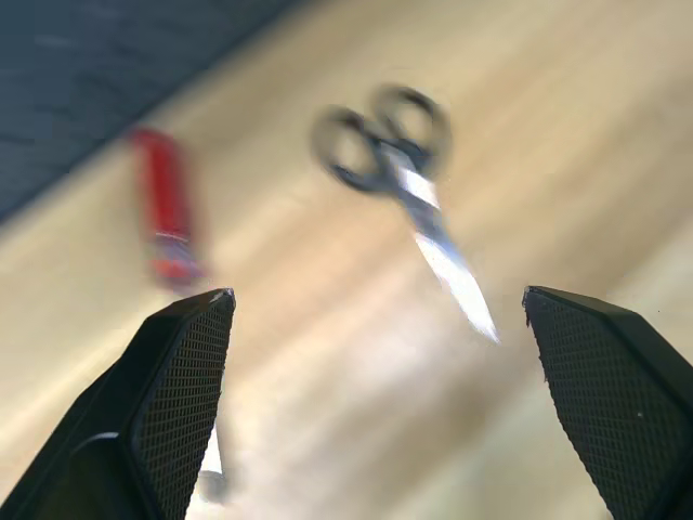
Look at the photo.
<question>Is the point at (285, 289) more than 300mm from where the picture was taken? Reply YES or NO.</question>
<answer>NO</answer>
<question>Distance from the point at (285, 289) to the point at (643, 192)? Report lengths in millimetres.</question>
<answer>181mm</answer>
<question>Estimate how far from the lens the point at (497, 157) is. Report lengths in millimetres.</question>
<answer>220mm</answer>
